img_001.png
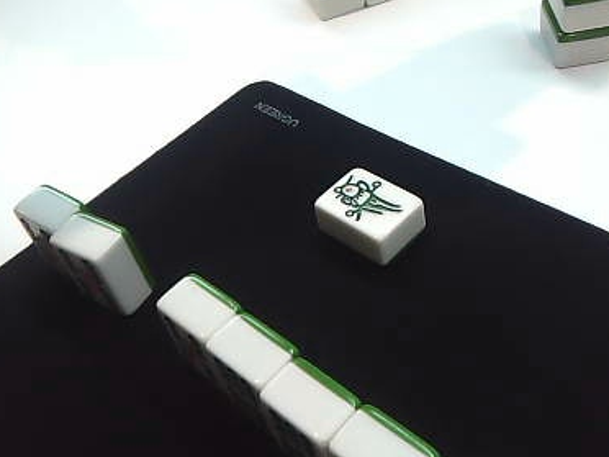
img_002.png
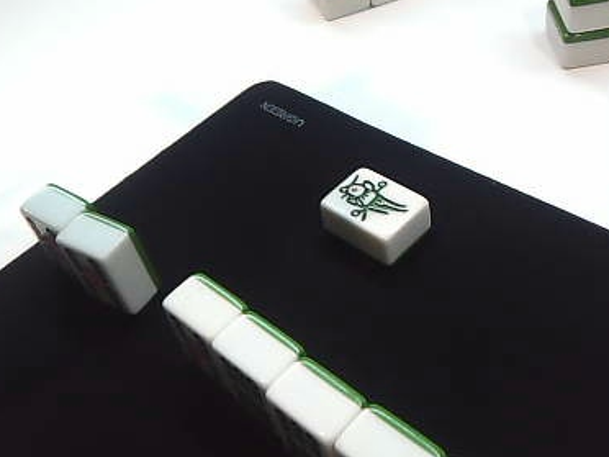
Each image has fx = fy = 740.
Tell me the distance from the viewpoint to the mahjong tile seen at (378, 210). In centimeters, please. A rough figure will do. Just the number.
35
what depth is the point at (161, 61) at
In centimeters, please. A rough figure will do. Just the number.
52
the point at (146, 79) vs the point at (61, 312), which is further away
point at (146, 79)
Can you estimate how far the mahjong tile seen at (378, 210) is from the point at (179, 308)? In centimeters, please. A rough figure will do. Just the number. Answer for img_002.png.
11
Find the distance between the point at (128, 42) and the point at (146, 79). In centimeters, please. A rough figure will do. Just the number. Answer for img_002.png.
6
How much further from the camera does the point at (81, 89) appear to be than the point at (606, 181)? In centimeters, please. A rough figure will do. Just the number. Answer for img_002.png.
14
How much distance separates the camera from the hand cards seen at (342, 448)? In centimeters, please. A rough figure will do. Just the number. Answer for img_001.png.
25
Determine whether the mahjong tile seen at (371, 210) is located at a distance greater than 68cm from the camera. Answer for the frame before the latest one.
No
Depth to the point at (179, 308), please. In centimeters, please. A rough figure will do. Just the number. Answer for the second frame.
30
